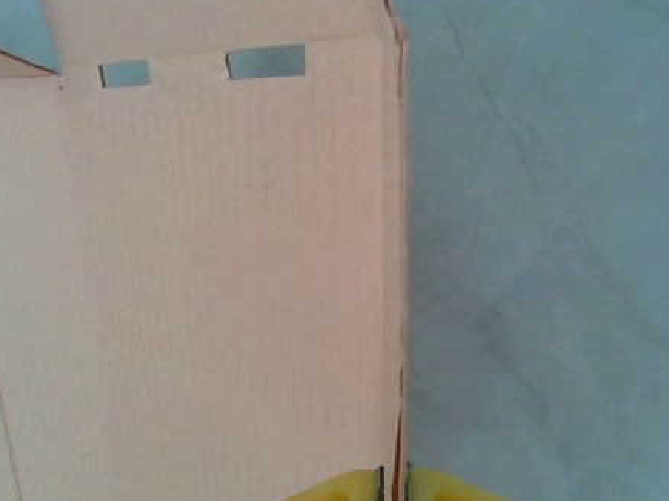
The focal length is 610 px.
I need to know: is the point at (532, 260) over 100 mm from the camera? (yes/no)

Yes.

What's the depth of the point at (363, 112) in this frame (millimeters)?

157

Quick one: depth of the point at (217, 223) (millimeters)?

168

